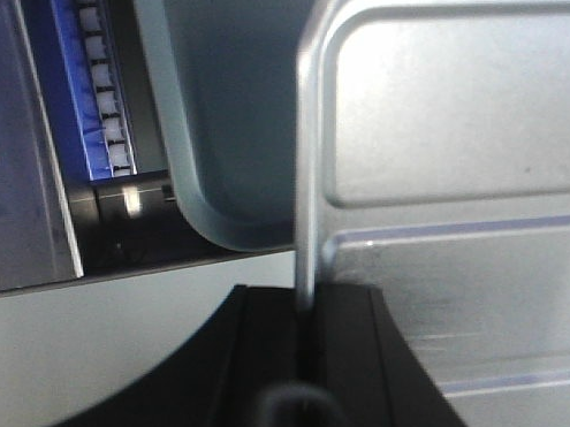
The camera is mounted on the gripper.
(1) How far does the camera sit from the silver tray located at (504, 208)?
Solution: 13.5 centimetres.
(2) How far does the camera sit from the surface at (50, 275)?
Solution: 28.0 centimetres.
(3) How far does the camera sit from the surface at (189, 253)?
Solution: 29.0 centimetres.
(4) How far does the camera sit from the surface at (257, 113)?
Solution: 27.0 centimetres.
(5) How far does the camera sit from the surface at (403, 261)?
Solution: 13.3 centimetres.
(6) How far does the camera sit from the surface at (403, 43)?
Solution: 11.6 centimetres.
